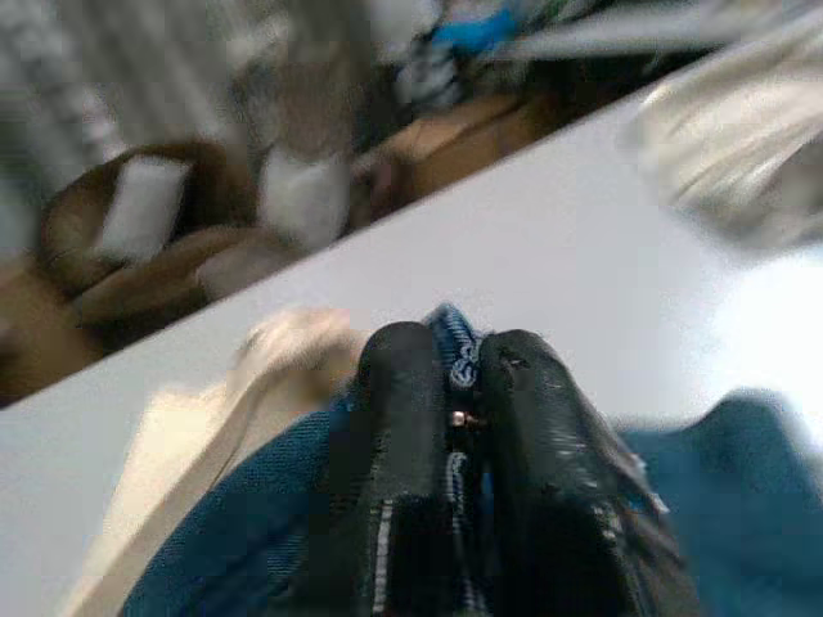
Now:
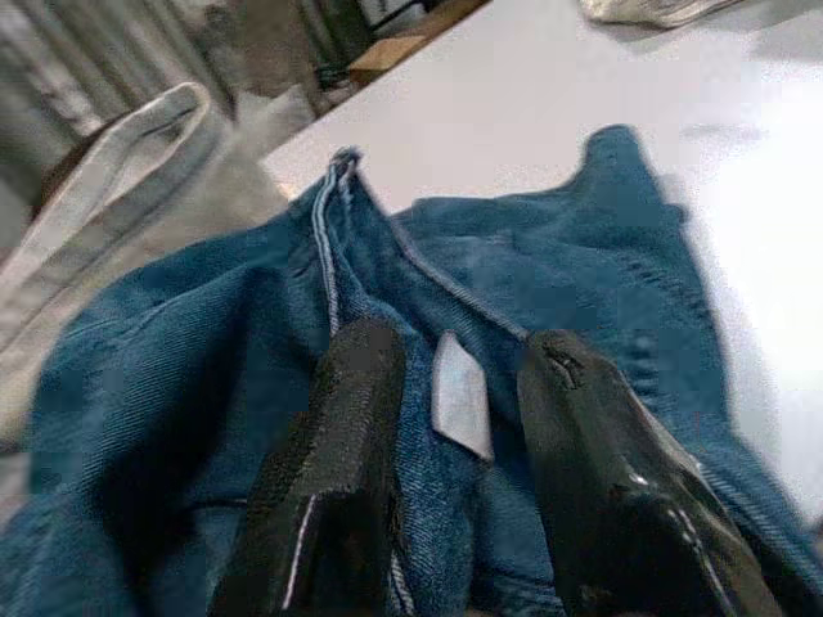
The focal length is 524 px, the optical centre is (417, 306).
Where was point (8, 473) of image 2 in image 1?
out of view
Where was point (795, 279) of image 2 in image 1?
out of view
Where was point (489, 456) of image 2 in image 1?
on the gripper
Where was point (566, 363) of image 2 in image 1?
on the gripper
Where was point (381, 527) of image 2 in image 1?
on the gripper
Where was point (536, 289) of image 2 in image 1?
out of view
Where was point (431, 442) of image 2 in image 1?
on the gripper
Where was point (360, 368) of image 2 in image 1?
on the gripper
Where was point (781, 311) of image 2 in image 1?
out of view
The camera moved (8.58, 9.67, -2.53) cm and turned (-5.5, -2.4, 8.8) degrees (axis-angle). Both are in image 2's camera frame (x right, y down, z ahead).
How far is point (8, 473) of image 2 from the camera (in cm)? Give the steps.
In image 1: out of view, so can't triangulate
Depth ≈ 19.2 cm
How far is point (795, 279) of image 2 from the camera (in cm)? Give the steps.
In image 1: out of view, so can't triangulate
Depth ≈ 22.1 cm
